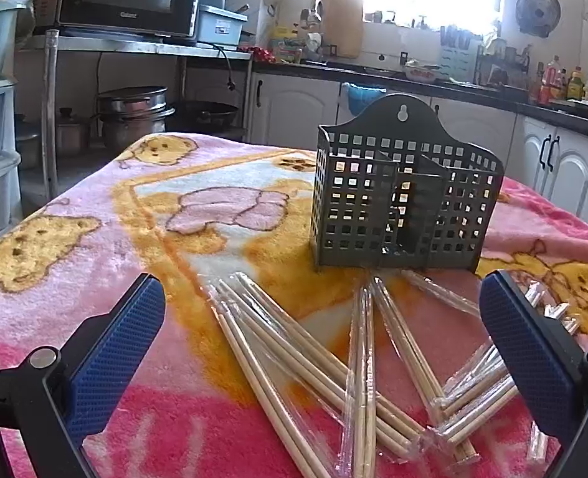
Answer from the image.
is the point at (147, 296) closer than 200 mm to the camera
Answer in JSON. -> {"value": true}
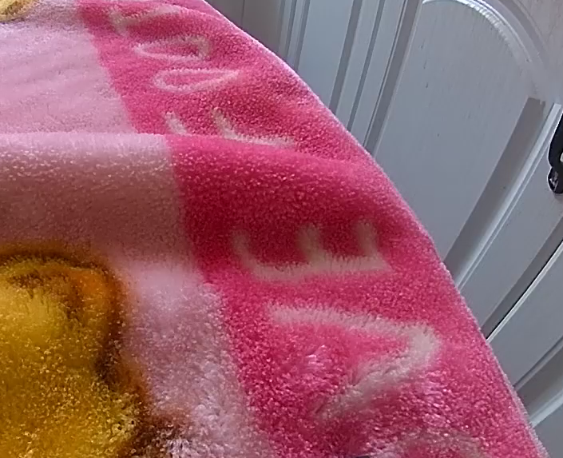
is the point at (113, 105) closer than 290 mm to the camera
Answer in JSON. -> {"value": true}
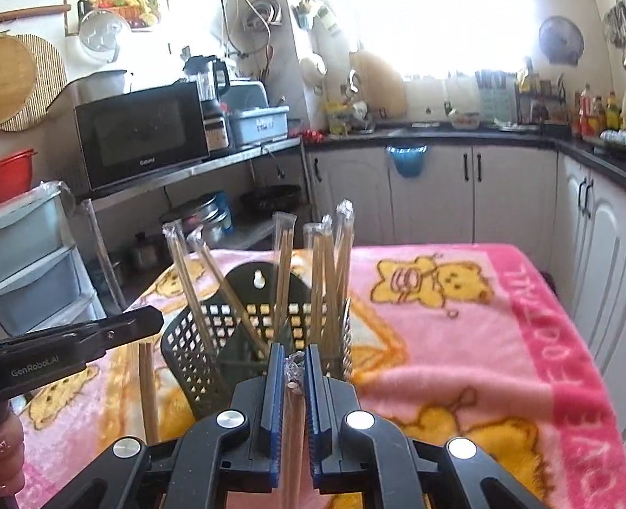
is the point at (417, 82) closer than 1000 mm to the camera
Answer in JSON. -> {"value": false}
